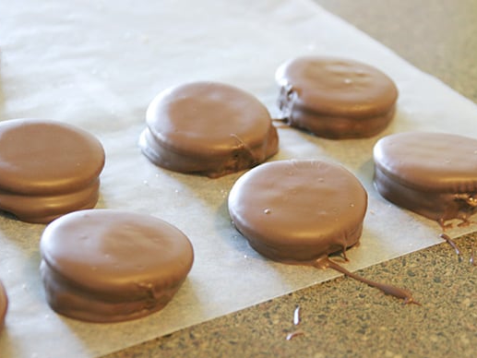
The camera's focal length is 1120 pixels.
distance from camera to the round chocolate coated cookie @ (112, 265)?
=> 36.4cm or so.
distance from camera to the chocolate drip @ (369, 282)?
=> 39.4cm or so.
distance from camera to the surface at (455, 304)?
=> 38.8cm or so.
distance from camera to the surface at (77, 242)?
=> 37.1cm or so.
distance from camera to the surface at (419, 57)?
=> 55.9cm or so.
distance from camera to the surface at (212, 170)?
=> 44.3cm or so.
